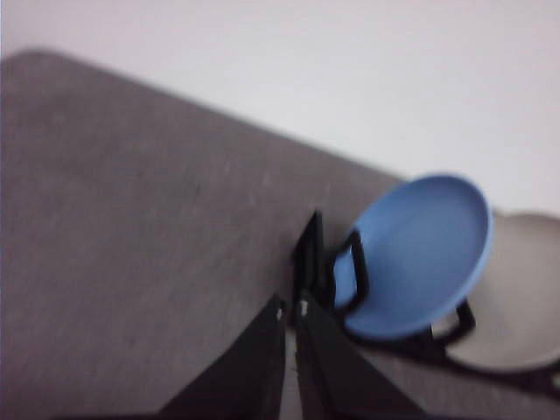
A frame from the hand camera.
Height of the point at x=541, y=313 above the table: 11.0 cm
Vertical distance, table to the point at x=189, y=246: 0.0 cm
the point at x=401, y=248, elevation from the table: 8.4 cm
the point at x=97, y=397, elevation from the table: 0.0 cm
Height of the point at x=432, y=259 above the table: 11.2 cm
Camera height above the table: 32.7 cm
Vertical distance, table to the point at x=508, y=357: 7.3 cm
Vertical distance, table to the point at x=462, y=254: 14.6 cm
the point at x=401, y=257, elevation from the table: 8.0 cm
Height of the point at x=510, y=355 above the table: 7.5 cm
